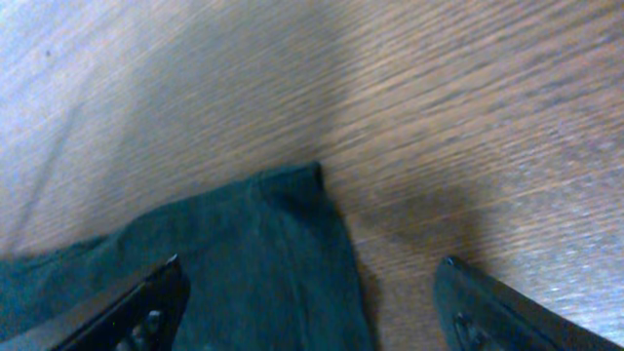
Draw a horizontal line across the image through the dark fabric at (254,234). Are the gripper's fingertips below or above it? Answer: The gripper's fingertips appear below the dark fabric at (254,234) in the image.
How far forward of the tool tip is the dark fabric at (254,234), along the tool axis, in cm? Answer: 3.0 cm forward.
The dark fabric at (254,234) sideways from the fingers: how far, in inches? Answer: Probably 0.8 in to the left.
